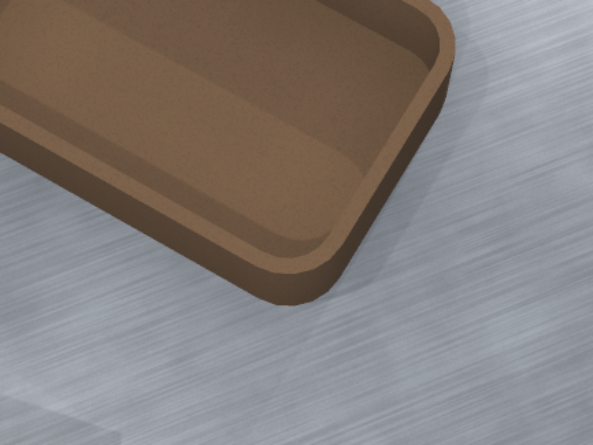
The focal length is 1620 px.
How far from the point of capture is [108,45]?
748mm

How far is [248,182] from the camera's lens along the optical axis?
726mm

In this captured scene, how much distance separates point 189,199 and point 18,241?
7.7 cm

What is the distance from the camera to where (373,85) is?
74.1 centimetres

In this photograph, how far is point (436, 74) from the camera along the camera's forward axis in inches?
27.38

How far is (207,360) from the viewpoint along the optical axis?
2.302 feet

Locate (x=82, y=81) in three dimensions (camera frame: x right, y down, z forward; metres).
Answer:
(-0.097, -0.064, 0.742)

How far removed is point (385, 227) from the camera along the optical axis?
2.368 ft

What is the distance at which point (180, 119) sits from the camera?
2.414 feet

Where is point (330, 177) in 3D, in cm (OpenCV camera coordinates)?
(1.5, -2.0, 72.7)

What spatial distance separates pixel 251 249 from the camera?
26.35 inches

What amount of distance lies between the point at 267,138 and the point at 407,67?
0.241ft

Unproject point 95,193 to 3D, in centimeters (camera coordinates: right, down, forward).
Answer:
(-8.7, -1.2, 70.6)

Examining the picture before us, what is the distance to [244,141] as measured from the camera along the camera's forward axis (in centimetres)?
73.2
